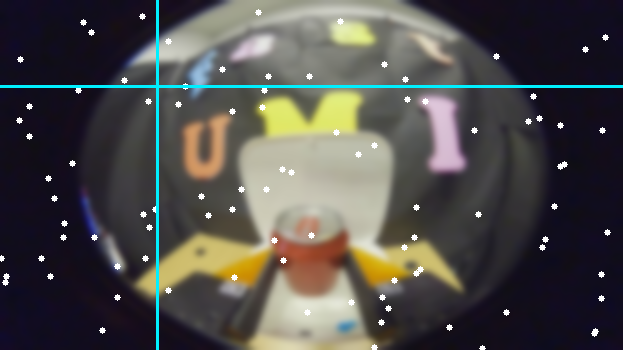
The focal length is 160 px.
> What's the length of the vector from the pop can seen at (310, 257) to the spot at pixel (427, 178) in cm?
It's about 49.5 cm.
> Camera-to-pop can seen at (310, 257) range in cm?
Maybe 9.8 cm.
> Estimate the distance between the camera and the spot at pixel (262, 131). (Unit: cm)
Close to 49.5 cm.
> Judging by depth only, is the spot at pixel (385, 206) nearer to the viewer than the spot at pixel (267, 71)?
yep
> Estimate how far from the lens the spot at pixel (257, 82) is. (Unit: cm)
45.9 cm, roughly.
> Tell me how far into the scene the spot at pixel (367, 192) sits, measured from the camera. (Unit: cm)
18.6 cm from the camera.
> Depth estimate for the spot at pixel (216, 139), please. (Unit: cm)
That's 52.8 cm.
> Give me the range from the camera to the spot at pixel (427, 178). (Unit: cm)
41.2 cm, roughly.
